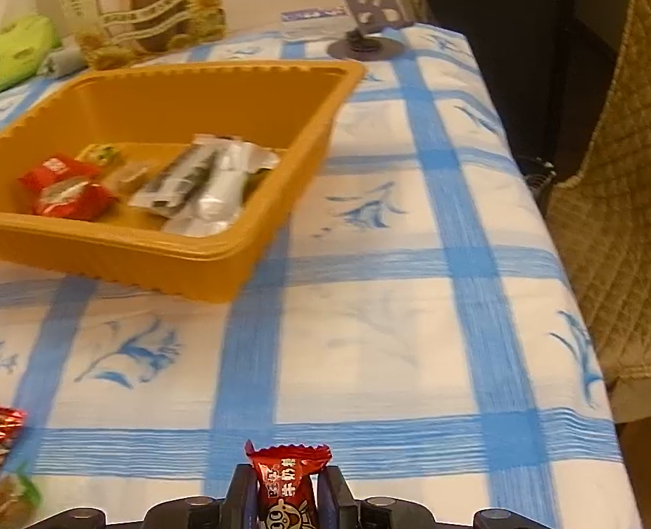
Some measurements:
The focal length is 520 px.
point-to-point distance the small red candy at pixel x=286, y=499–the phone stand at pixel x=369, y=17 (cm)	51.5
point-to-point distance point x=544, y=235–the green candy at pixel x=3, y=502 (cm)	33.1
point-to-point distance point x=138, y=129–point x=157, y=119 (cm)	2.4
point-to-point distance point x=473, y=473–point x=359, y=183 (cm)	21.5
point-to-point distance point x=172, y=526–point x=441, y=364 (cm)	18.2
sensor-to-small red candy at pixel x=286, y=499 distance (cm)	12.0
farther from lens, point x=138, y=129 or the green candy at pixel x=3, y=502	point x=138, y=129
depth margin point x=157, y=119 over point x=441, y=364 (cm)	18.1
